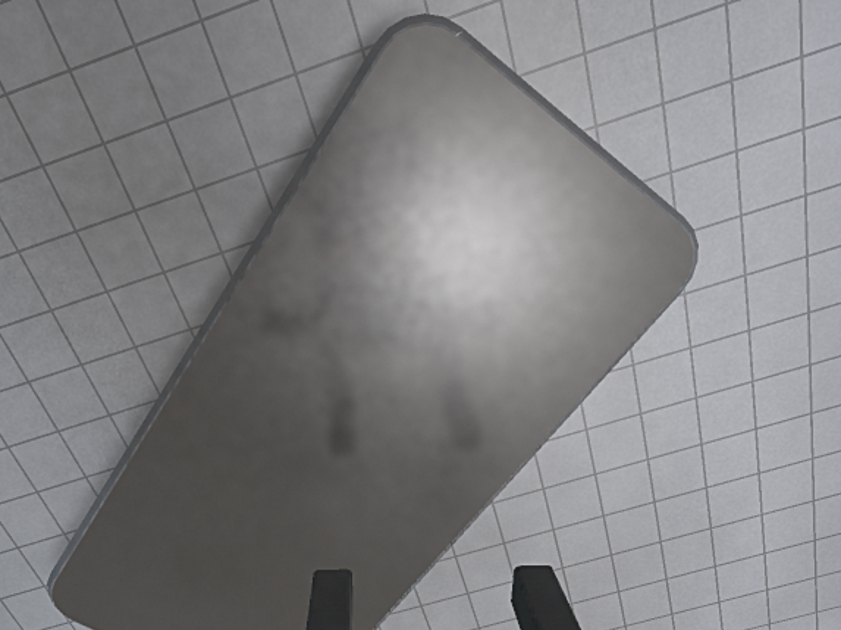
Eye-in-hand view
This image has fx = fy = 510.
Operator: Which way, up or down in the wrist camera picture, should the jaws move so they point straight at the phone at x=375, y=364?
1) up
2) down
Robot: 1) up
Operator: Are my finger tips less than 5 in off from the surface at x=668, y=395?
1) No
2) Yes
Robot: 2) Yes
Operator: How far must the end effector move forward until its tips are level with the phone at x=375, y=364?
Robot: 1.0 in
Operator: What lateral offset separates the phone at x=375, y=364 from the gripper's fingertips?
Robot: 0.4 in to the left
